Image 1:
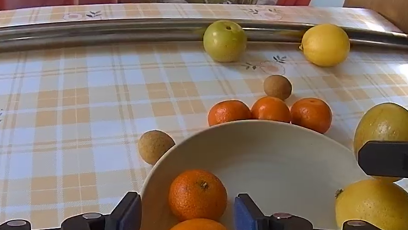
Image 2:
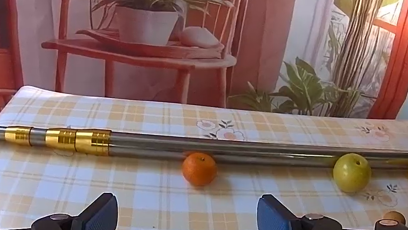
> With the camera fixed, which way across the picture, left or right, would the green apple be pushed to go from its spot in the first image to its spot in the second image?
right
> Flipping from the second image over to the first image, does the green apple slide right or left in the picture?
left
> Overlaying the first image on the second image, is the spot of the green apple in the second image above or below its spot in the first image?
below
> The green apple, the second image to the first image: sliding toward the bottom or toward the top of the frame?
toward the top
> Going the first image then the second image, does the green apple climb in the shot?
no
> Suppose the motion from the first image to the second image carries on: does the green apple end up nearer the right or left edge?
right
